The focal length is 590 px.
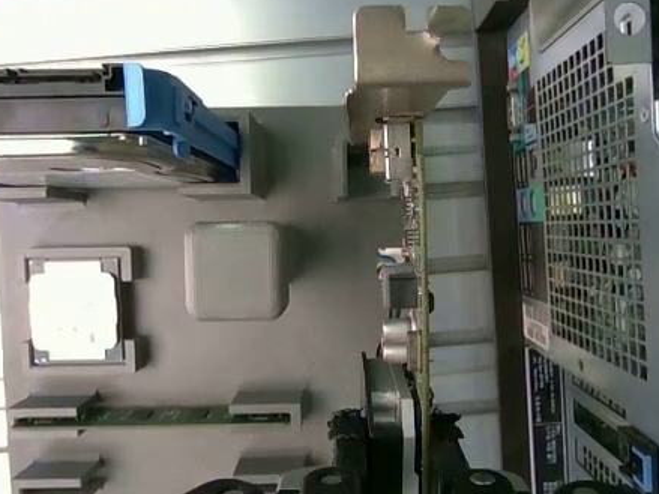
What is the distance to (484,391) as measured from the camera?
1.040 feet

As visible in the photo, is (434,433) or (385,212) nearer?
(434,433)

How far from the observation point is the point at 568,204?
0.229m

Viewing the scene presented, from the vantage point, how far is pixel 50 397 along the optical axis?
31.3 cm

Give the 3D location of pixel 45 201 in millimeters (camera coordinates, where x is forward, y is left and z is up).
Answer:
(303, 142, 22)

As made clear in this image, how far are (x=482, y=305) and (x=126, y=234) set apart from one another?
7.57 inches

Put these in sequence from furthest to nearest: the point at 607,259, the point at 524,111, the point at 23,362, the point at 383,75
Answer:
the point at 23,362
the point at 524,111
the point at 607,259
the point at 383,75

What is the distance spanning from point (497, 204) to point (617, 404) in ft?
0.413

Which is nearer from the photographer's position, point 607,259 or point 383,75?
point 383,75

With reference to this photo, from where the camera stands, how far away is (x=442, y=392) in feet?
1.044

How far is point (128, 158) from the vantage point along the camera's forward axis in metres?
0.183

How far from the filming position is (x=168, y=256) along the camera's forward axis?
1.032ft

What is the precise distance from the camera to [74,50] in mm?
320

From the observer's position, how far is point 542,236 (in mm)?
261

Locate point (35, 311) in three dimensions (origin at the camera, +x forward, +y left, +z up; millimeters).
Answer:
(301, 147, -32)

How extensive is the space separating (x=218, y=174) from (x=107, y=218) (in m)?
0.084

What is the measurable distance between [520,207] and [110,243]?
21.2 centimetres

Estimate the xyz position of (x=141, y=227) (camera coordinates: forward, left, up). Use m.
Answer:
(0.314, 0.098, 0.010)

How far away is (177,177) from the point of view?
253 mm

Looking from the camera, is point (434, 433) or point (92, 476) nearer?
point (434, 433)

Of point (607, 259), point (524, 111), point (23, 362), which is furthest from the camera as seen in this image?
point (23, 362)

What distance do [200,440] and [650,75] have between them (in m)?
0.270

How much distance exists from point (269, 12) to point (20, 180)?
0.149 meters
